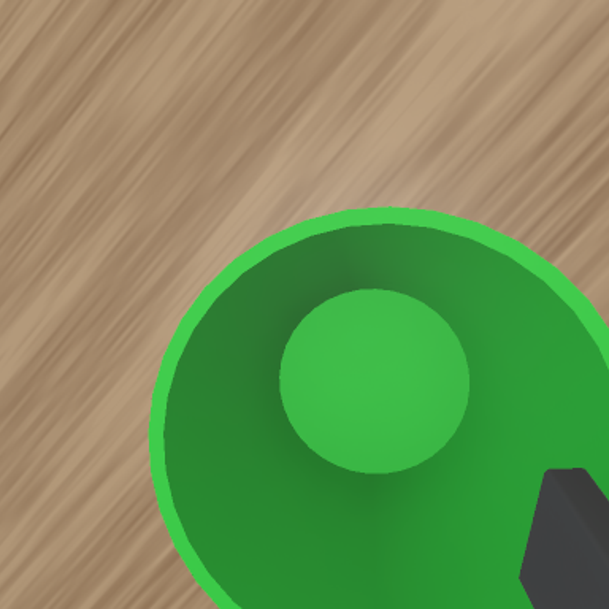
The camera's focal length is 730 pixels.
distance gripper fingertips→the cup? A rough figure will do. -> 101 millimeters
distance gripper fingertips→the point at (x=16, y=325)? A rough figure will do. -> 139 millimeters
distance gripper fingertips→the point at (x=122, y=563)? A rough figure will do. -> 126 millimeters
